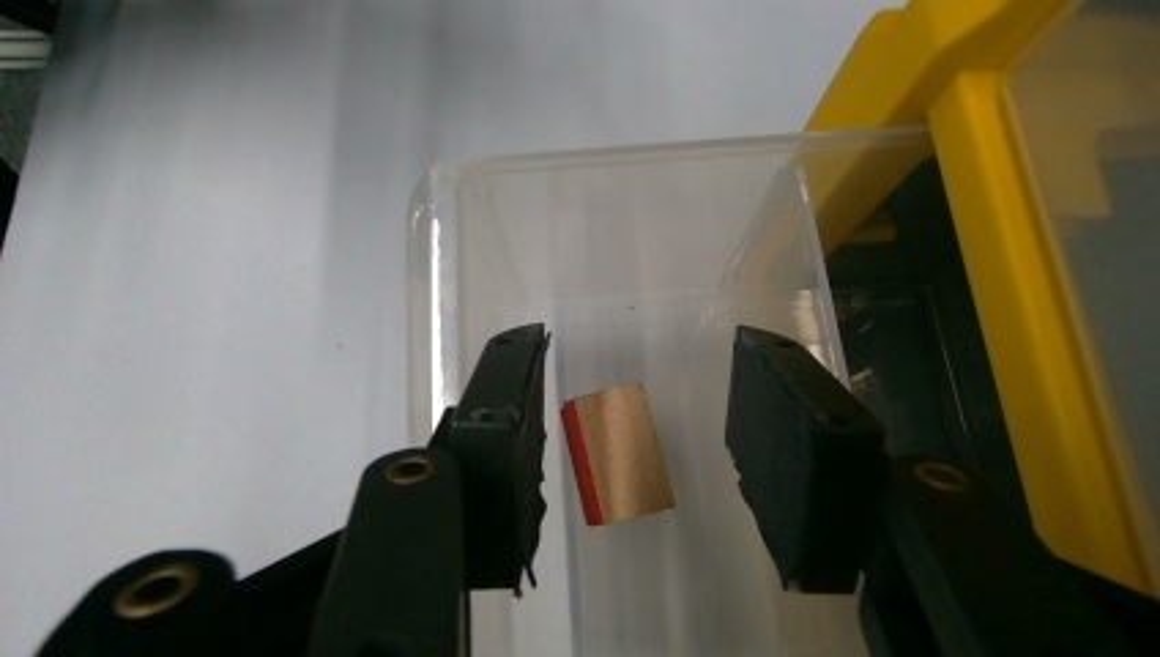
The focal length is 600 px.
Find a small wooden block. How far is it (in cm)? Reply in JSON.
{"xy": [614, 444], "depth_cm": 16.5}
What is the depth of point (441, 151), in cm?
23.6
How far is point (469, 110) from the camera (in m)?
0.242
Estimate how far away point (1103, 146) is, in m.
0.086
